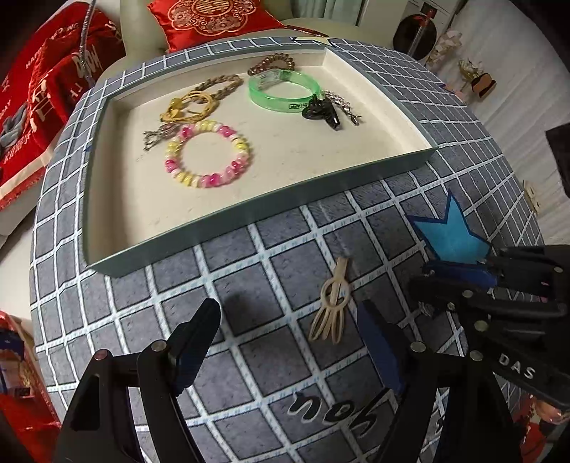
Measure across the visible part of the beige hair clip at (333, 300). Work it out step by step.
Actual span ≈ 5.5 cm
Opposite edges: (324, 340), (343, 256)
Apparent span = √((343 - 324)² + (340 - 256)²) = 86 px
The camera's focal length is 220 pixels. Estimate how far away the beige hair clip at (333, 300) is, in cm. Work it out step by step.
Depth = focal length · actual span / apparent span = 220 · 5.5 / 86 = 14.1 cm
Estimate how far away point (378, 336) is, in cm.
8.3
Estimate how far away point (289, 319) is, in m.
0.131
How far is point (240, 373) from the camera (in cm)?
11.6
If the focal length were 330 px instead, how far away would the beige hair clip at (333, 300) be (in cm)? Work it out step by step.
Depth = focal length · actual span / apparent span = 330 · 5.5 / 86 = 21.1 cm
